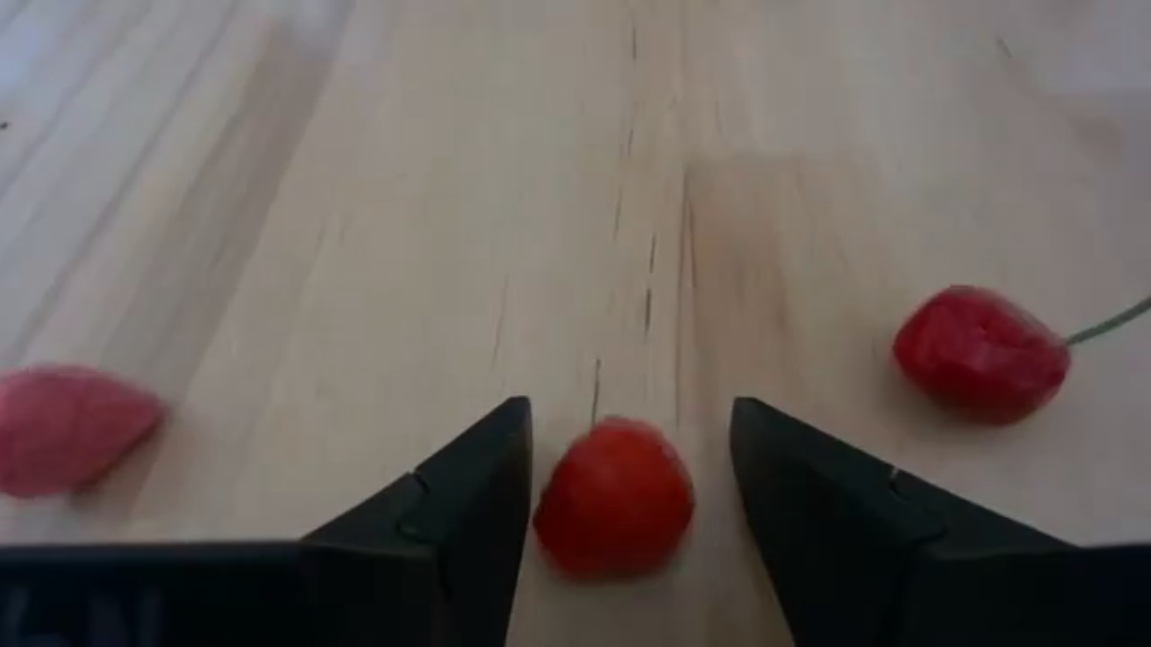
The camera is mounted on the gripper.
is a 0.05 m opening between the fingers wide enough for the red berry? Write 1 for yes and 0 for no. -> 1
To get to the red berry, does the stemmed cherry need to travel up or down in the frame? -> down
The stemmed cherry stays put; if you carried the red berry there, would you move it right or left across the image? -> right
